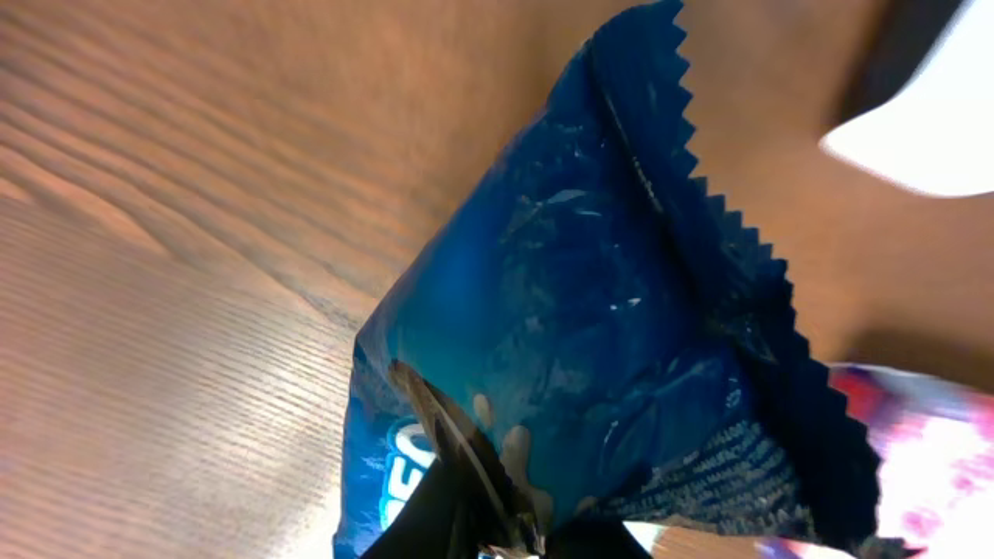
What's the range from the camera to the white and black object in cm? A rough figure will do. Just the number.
21
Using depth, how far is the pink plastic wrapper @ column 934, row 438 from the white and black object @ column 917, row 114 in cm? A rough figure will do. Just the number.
14
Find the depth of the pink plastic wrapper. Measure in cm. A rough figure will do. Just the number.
22
